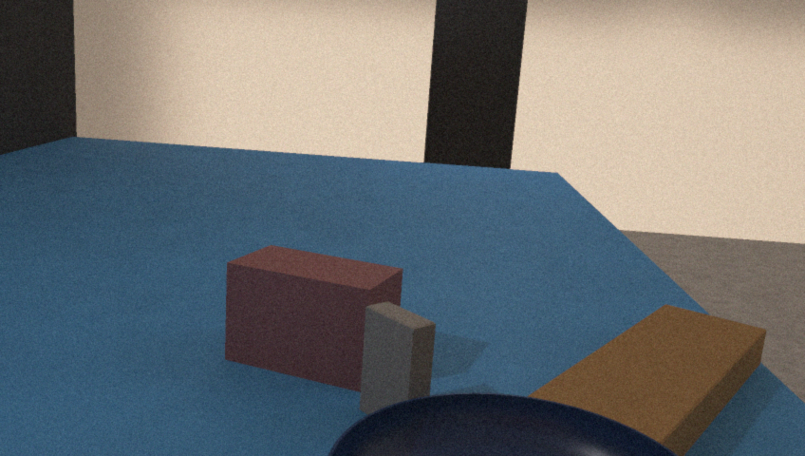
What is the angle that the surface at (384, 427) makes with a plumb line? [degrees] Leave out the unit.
16
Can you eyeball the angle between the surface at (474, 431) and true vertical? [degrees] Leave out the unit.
37
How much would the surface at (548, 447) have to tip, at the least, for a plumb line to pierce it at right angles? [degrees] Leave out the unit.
47
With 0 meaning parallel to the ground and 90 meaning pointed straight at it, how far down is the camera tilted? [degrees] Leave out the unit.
13
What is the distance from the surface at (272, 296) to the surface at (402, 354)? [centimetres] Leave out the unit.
9
